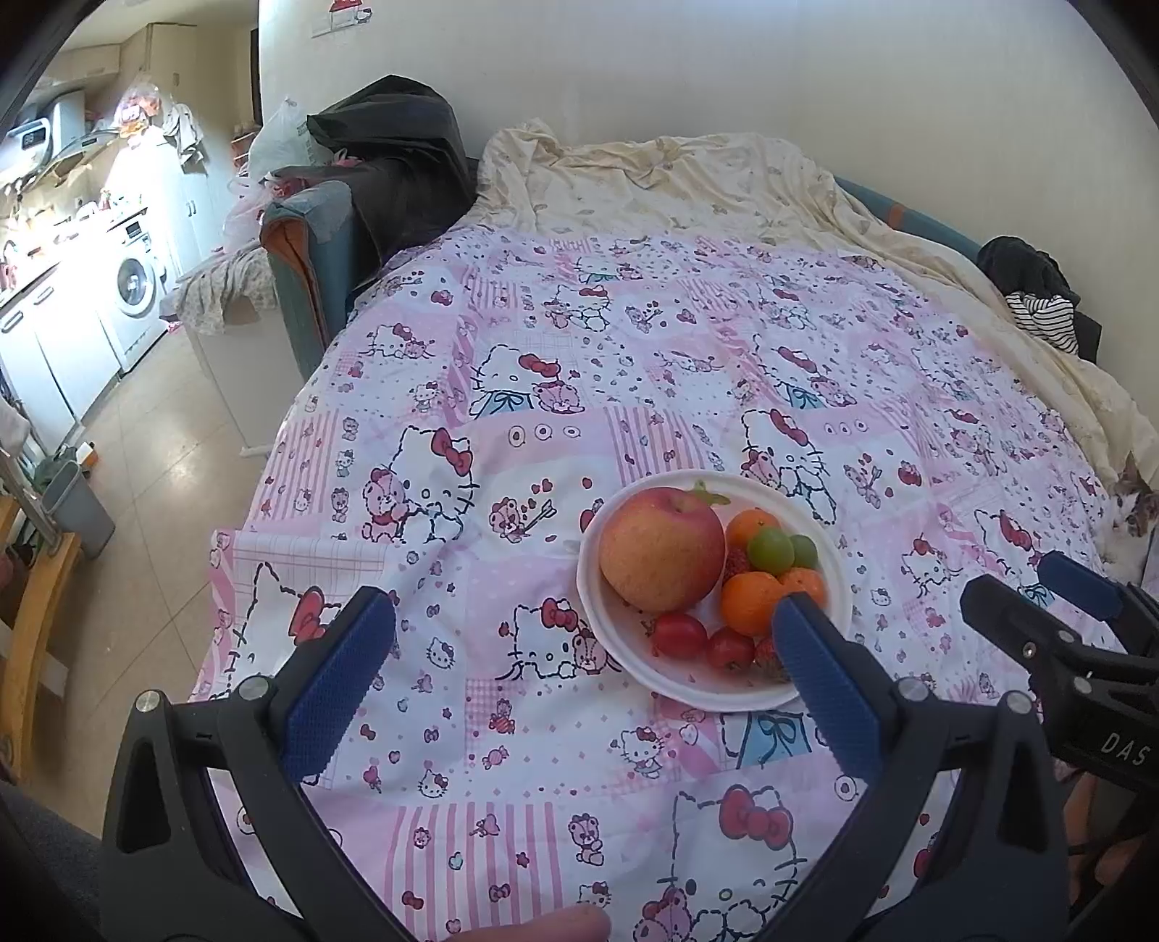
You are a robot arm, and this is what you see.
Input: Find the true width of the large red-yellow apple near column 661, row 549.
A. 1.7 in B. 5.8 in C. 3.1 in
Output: C.
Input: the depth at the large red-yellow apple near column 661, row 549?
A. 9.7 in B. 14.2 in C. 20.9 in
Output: A.
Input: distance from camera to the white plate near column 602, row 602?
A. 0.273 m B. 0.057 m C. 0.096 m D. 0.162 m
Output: A.
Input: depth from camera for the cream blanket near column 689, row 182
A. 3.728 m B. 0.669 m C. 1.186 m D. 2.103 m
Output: C.
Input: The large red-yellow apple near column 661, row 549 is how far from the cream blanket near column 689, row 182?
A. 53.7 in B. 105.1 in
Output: A.
